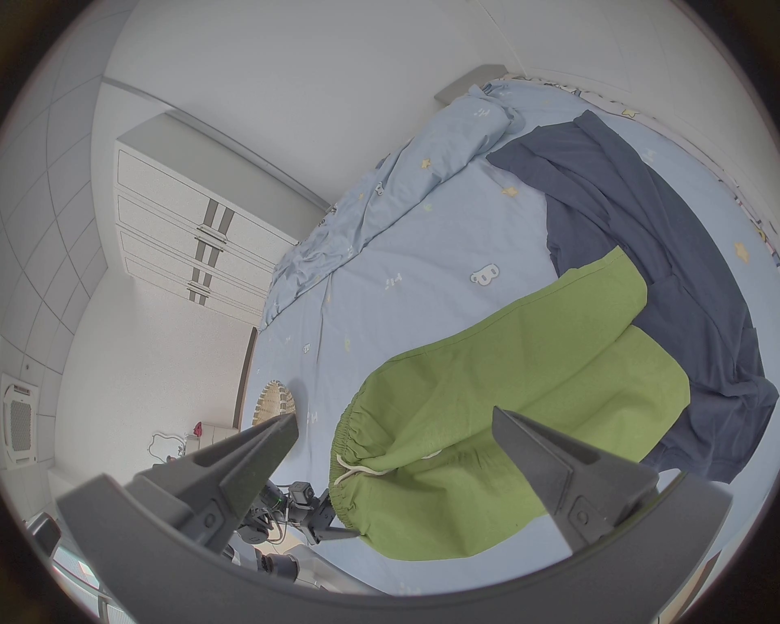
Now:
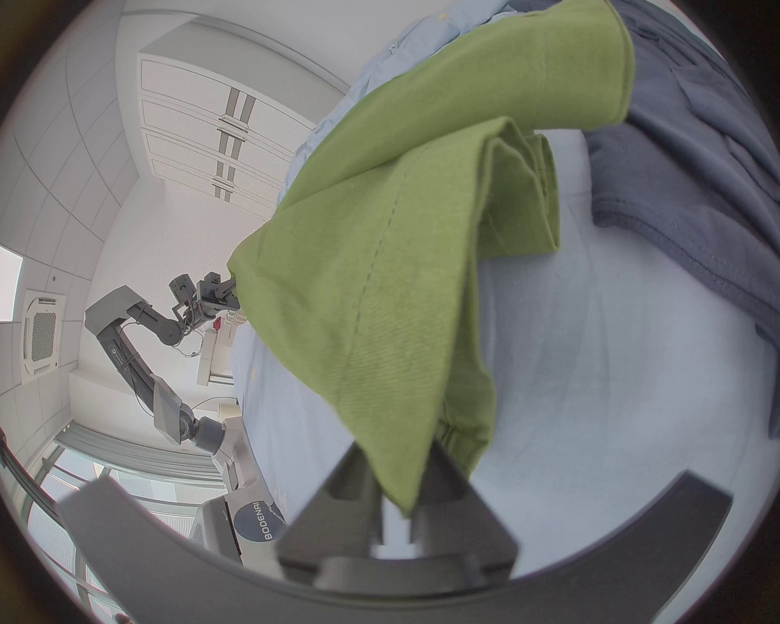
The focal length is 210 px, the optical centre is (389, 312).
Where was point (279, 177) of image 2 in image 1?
[257, 284]
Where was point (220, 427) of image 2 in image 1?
[289, 559]
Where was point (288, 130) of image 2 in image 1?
[267, 243]
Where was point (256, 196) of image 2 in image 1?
[233, 301]
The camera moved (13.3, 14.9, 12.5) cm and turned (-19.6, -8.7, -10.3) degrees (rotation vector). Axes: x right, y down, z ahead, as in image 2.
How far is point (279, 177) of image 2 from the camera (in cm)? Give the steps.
Same point in image 1: (257, 284)
Lens distortion: too large to triangulate
Depth by eye ≈ 144.9 cm
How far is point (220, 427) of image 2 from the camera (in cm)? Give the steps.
Same point in image 1: (289, 559)
Lens distortion: too large to triangulate
Depth by eye ≈ 39.4 cm
